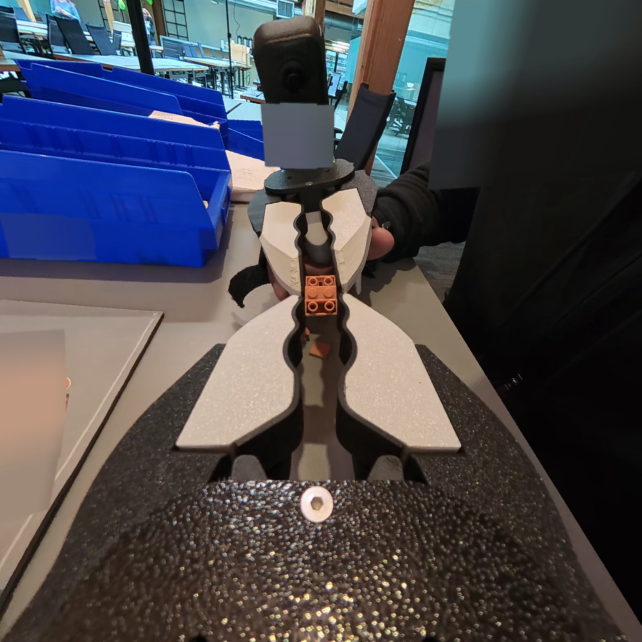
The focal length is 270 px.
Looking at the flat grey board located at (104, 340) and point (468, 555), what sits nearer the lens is point (468, 555).
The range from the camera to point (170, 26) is 485.5 centimetres.
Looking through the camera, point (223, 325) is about 24.9 centimetres away.
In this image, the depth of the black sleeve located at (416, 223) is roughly 34.5 centimetres.
